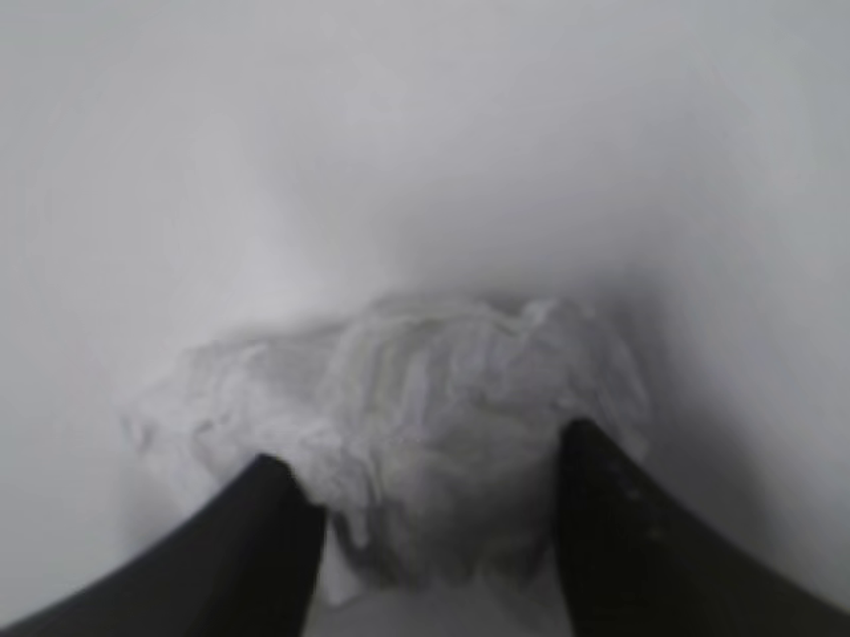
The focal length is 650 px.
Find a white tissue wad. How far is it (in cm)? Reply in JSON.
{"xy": [415, 417], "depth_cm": 9.9}
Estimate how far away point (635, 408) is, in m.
0.123
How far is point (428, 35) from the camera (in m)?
0.123
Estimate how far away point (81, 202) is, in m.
0.130
